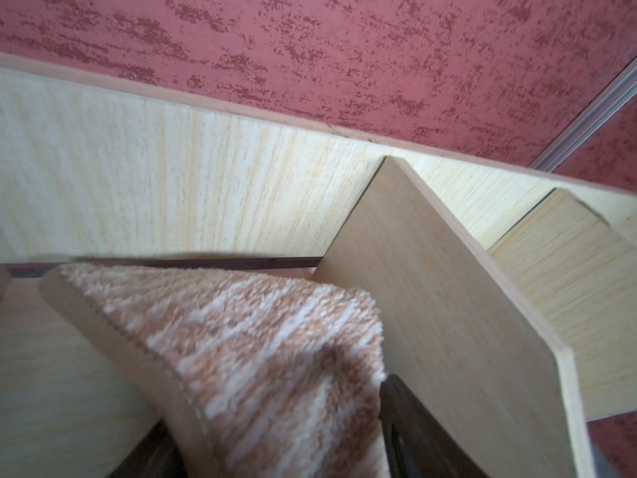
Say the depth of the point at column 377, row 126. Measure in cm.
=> 44.2 centimetres
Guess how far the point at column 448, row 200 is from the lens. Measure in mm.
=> 196 millimetres
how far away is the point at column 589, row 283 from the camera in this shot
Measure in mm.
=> 223 millimetres
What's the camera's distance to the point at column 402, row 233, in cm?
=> 13.6 centimetres
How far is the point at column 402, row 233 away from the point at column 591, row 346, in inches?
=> 7.9 inches
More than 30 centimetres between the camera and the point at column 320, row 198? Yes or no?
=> No
